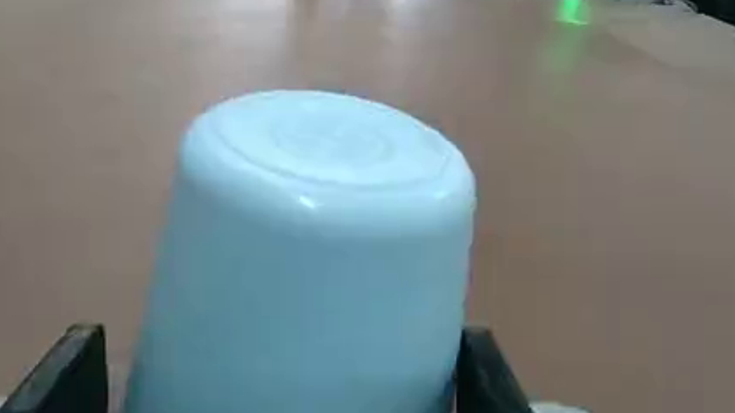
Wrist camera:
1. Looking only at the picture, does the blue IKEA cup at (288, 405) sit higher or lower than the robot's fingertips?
lower
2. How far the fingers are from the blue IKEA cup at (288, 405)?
4.9 centimeters
